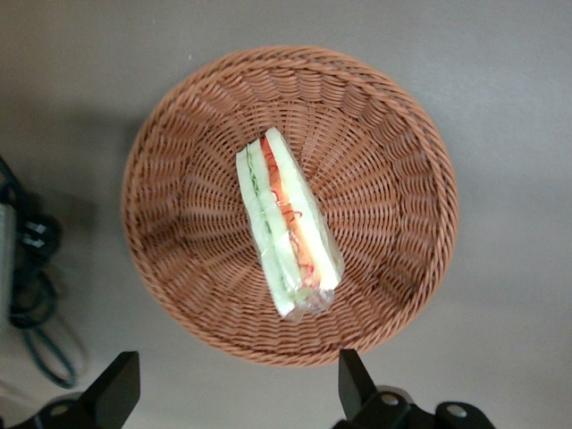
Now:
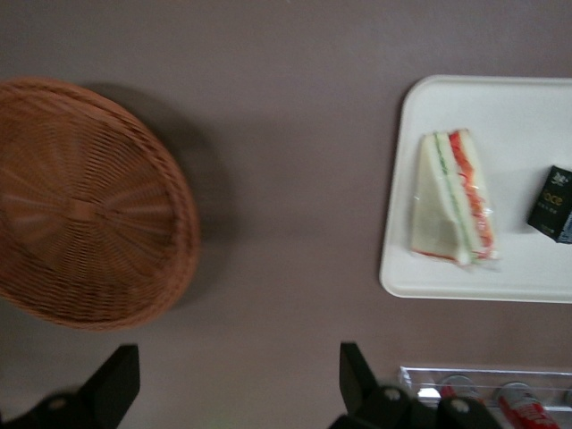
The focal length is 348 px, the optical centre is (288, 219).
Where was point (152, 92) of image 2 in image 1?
[427, 100]
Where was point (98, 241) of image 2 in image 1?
hidden
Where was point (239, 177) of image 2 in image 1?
[482, 216]
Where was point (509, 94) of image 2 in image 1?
out of view
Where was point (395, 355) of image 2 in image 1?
out of view
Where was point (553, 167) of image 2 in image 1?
out of view
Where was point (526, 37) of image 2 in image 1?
out of view
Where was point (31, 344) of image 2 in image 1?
[147, 353]
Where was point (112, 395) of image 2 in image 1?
on the gripper
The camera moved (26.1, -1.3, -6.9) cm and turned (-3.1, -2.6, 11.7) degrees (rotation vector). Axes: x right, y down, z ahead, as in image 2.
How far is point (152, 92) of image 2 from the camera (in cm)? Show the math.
Match in image 1: (427, 100)
Lens distortion: small
Corrected for the turn = (427, 100) rotated by (3.1, 2.6, -11.7) degrees = (419, 48)
Parallax in x = 419 - 152 = 267 px
Pixels from centre = 419 - 288 = 131 px
Depth = (focal length × move right - pixels from centre × move ahead) / parallax = (348 × 26.1 - 131 × (-6.9)) / 267 = (9082.8 - (-903.9)) / 267 = 9986.7 / 267 = 37.4 cm
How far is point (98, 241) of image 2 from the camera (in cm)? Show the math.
Match in image 1: hidden, so can't triangulate
Estimated depth ≈ 43.3 cm
